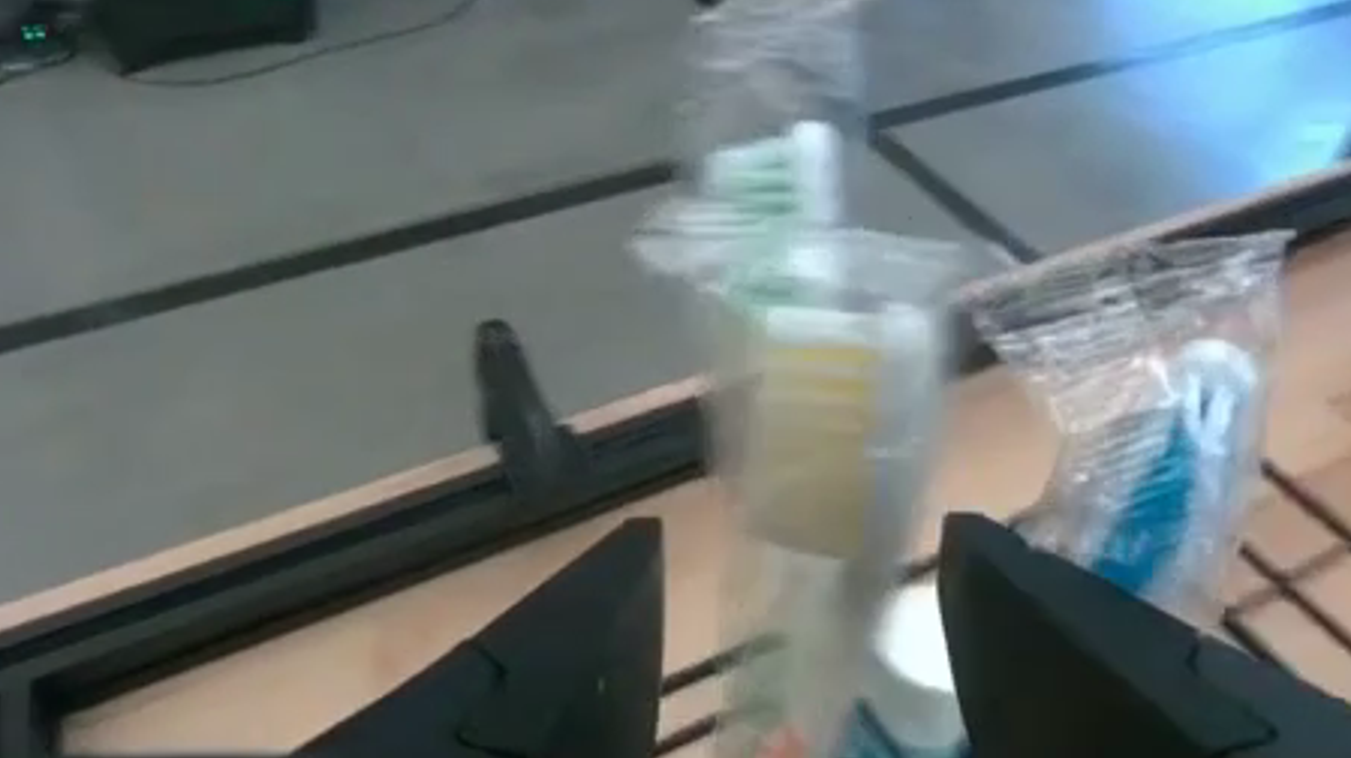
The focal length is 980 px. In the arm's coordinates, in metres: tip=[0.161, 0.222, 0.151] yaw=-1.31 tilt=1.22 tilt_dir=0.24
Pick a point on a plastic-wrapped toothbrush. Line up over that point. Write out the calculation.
Plastic-wrapped toothbrush: at (780, 344)
Where the gripper would land: (815, 551)
Gap right in the picture ≈ -0.006 m
Gap up in the picture ≈ 0.009 m
Picture right, in the arm's axes = (cos(yaw), sin(yaw)) = (cos(-1.31), sin(-1.31)) = (0.258, -0.966)
Picture up, in the arm's axes = (-sin(yaw), cos(yaw)) = (0.966, 0.258)
Move = gap right × picture right + gap up × picture up = -0.006 × (0.258, -0.966) + 0.009 × (0.966, 0.258) = (0.007, 0.008) m
New position = tip + move = (0.161, 0.222) + (0.007, 0.008) = (0.168, 0.230) m
Distance to move = √(0.007² + 0.008²) = 0.011 m
Lined up before the move (within 0.02 m)? 0.011 < 0.02, so yes
